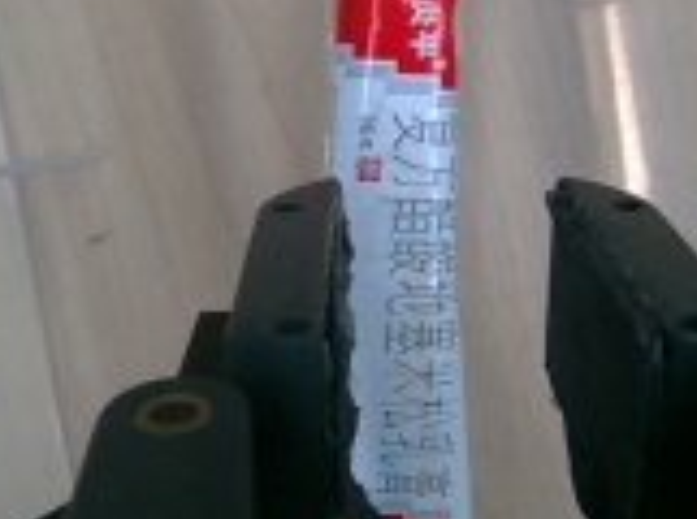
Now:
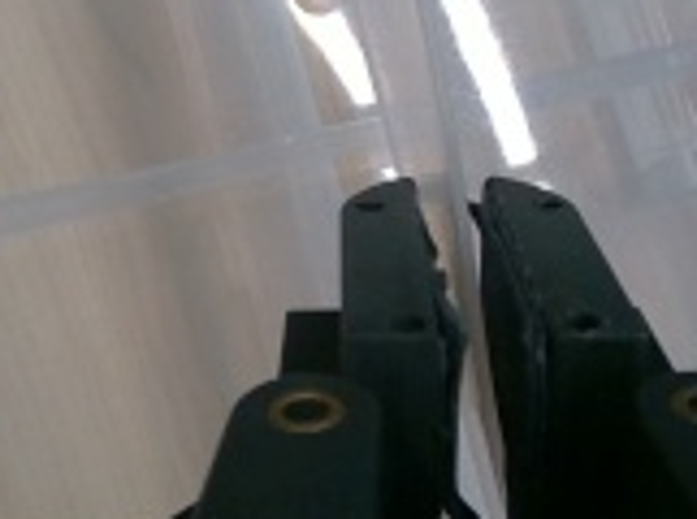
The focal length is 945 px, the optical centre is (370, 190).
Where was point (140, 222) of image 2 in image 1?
out of view
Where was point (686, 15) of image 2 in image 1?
out of view
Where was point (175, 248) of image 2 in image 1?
out of view
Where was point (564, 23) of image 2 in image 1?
out of view
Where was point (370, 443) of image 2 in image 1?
on the gripper
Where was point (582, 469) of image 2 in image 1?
on the gripper
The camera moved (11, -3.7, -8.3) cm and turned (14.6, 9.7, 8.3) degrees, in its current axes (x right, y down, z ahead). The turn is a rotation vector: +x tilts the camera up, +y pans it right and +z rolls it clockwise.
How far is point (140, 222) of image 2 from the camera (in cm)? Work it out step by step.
Match in image 1: out of view, so can't triangulate
Depth by eye ~ 27.5 cm
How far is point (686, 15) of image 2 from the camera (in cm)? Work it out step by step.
Match in image 1: out of view, so can't triangulate
Depth by eye ~ 33.4 cm
